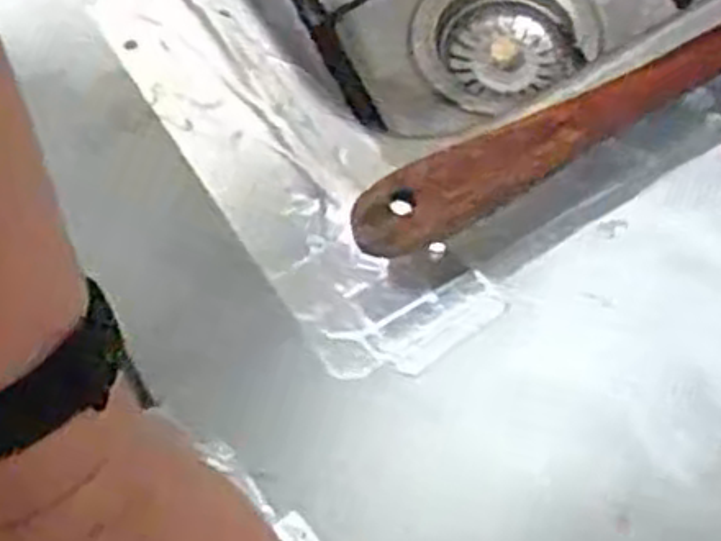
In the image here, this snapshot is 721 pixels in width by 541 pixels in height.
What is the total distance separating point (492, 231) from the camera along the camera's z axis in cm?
43.1

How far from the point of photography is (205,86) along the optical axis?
1.539 ft

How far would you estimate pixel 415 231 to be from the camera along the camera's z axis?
394 millimetres

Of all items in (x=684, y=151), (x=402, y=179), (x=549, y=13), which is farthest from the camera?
(x=549, y=13)

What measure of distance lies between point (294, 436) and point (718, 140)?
207 mm

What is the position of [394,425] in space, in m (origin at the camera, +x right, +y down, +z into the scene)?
(0.012, 0.056, 0.406)

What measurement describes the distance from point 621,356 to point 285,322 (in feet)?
0.418

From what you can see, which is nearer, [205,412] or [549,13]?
[205,412]

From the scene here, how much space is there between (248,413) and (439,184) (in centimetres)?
10.9

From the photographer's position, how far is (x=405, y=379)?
41.2cm

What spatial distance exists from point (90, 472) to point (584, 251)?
0.645ft

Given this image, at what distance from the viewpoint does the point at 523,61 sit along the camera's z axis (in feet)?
2.173

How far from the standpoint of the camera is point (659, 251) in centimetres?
42.4

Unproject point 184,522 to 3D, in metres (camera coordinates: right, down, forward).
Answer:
(-0.056, 0.081, 0.365)

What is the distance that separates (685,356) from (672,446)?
3.6 centimetres

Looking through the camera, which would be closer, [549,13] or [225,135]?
[225,135]

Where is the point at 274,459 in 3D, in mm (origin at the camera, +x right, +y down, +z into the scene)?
(-30, 68, 403)

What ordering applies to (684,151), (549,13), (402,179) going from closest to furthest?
(402,179)
(684,151)
(549,13)

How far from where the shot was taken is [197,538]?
0.363 metres

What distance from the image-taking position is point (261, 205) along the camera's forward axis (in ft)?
1.453

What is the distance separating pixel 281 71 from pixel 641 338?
0.184 metres

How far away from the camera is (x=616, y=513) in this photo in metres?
0.386
